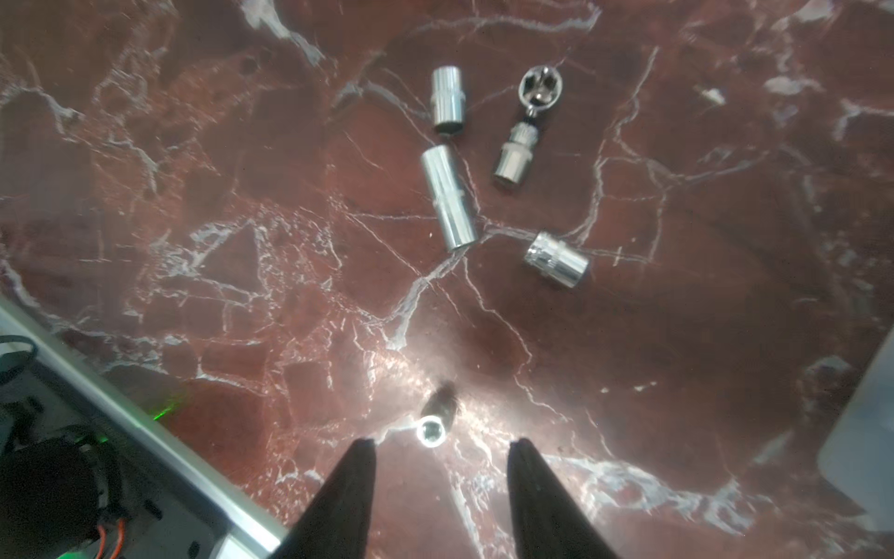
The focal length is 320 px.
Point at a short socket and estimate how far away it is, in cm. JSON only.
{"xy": [560, 262], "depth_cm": 14.1}
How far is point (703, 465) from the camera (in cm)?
14.6
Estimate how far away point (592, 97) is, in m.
0.154
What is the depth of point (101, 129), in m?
0.214
